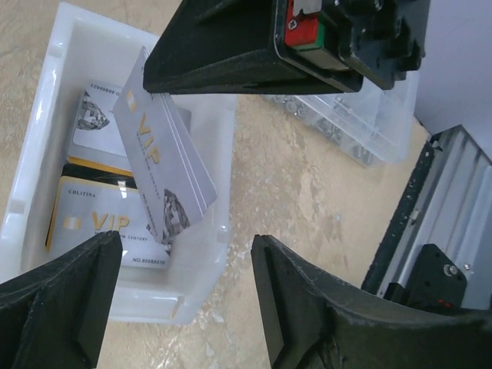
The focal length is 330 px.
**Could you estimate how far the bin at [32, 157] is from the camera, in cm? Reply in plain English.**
It's roughly 16.6 centimeters from the lens.

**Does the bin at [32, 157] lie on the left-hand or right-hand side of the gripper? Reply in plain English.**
I'd say left.

